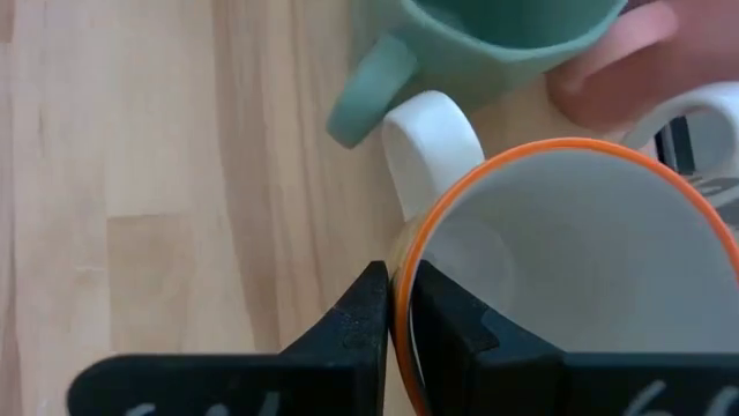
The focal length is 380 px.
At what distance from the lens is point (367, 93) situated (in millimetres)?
117

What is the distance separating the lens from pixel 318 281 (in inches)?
9.02

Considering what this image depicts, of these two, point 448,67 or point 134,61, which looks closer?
point 448,67

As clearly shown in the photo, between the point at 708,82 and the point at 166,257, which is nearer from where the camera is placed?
the point at 708,82

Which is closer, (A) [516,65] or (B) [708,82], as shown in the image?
(A) [516,65]

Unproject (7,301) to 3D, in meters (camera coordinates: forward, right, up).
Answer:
(0.200, -0.196, -0.049)

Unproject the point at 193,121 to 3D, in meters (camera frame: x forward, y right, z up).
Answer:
(0.226, -0.107, 0.054)

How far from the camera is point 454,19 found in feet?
0.68

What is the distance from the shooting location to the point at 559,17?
13.0 cm

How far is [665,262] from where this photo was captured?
100mm

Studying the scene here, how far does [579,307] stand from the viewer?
0.398ft

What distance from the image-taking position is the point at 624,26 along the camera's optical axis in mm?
134

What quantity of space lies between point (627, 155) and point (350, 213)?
165 mm

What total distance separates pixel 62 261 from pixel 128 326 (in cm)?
5.1

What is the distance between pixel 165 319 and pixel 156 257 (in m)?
0.04

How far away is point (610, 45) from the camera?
0.14 metres

